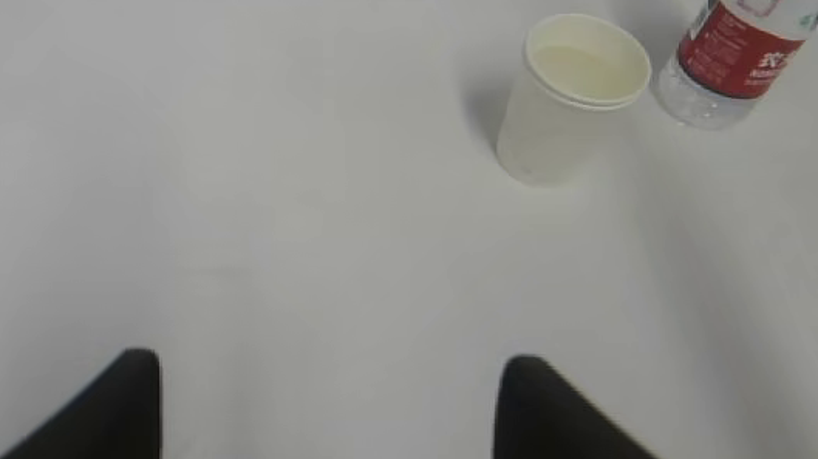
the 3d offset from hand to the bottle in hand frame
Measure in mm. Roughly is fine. Right 237 mm; up 9 mm; forward 333 mm
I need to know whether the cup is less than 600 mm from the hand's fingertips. Yes
